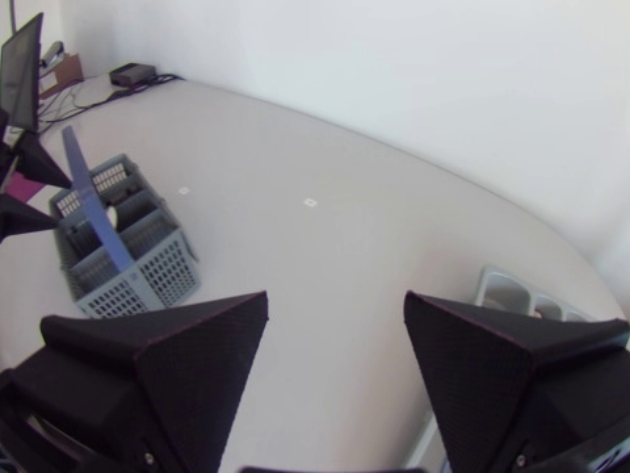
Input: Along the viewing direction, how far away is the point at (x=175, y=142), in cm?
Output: 61.4 cm
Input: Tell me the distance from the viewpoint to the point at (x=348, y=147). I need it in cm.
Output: 62.8 cm
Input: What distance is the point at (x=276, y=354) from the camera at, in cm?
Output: 33.4 cm
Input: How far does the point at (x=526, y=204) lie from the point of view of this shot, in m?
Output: 0.542 m
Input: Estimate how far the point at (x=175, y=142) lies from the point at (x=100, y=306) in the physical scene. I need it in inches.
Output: 18.7 in
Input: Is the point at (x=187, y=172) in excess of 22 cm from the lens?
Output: yep
